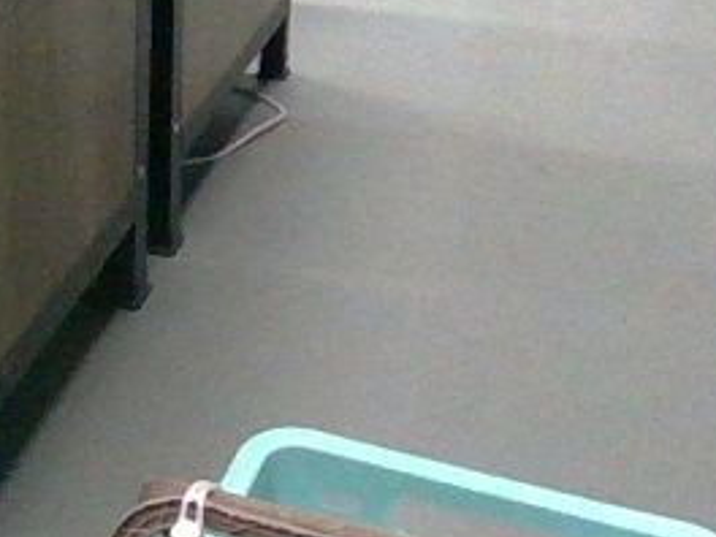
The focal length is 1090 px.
point (66, 71) distance to camera	853 millimetres
point (288, 440) camera range	651 millimetres
distance between point (223, 497) and point (210, 500)	6 millimetres
farther from viewpoint point (14, 324) vs point (210, 500)	point (14, 324)
point (14, 324) / point (66, 71) distance	206 millimetres
depth to point (381, 494)	662 millimetres
point (96, 33) camera distance	908 millimetres
distance camera to point (223, 497)	423 millimetres
